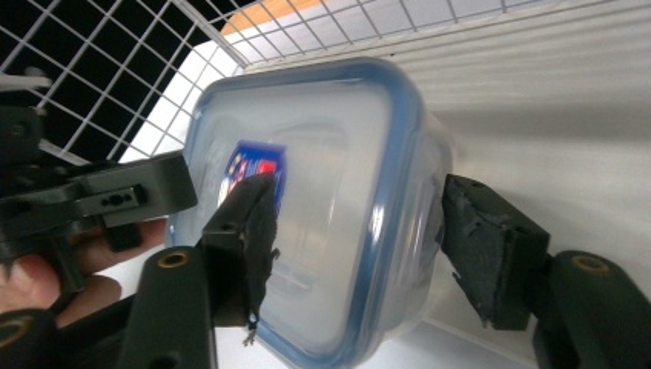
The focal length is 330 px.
(1) what depth is the spot at pixel column 200, row 163 at
Solution: 15.2 centimeters
(2) Distance of the container at column 330, row 137 from camera < 20 centimeters?
Solution: Yes
(3) Compute the depth of the spot at pixel column 317, row 212 in camera coordinates.
Solution: 8.5 centimeters
(4) What's the depth to the spot at pixel column 278, row 212?
Solution: 9.5 centimeters
(5) distance camera the spot at pixel column 616, row 239
Solution: 10.1 centimeters
